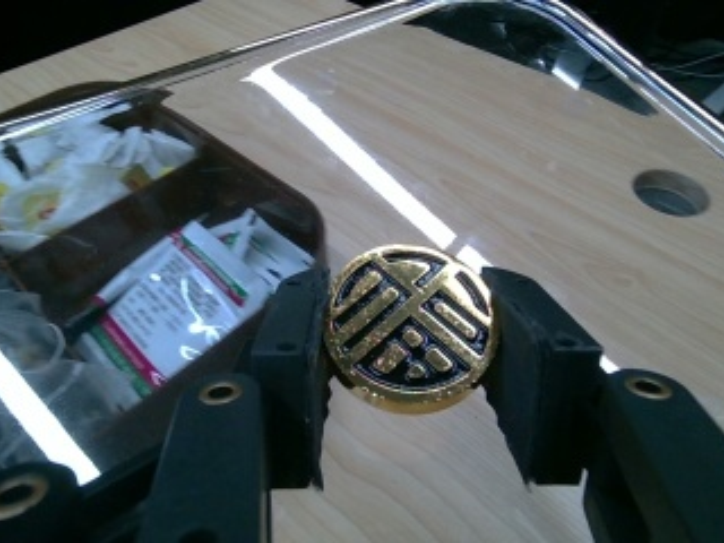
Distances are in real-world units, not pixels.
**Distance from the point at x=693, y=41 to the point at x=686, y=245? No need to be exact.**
199 cm

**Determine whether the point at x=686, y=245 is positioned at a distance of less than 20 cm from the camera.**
No

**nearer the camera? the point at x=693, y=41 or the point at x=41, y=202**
The point at x=41, y=202

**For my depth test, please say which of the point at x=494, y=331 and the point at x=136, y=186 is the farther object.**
The point at x=136, y=186

